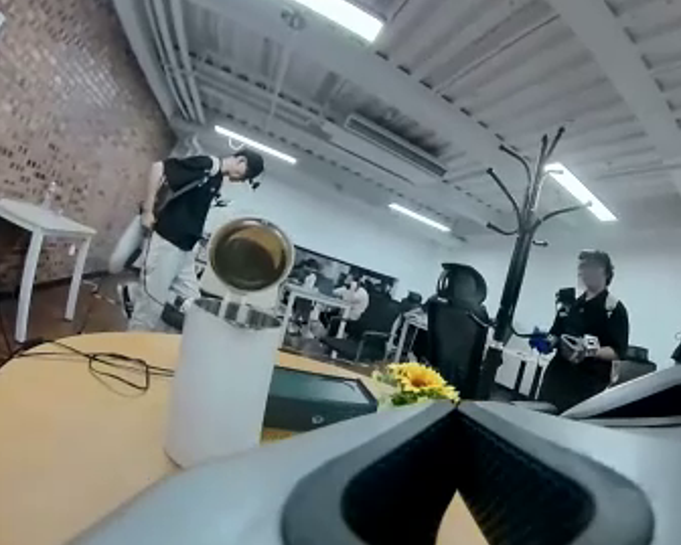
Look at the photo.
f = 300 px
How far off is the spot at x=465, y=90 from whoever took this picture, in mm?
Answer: 2328
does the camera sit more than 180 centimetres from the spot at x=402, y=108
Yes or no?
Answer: Yes
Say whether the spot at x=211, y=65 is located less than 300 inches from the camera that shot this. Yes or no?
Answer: Yes
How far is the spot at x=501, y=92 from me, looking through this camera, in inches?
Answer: 84.0
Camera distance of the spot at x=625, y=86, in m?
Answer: 1.137
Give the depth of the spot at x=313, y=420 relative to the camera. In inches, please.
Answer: 23.1
